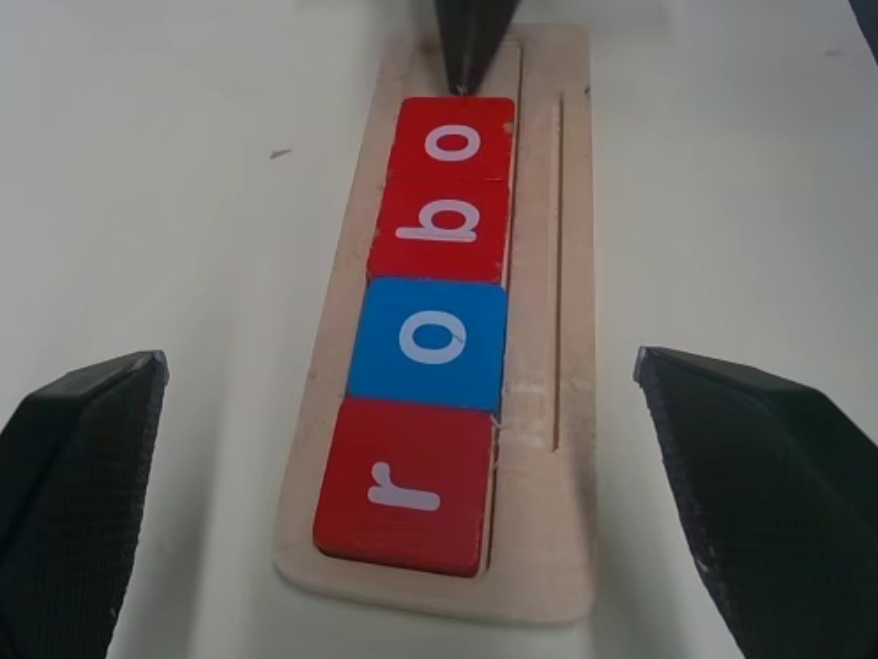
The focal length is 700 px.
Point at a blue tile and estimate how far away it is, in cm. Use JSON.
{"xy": [431, 334], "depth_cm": 13.5}
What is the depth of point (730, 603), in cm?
8.0
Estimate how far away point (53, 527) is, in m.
0.069
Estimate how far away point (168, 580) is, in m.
0.125
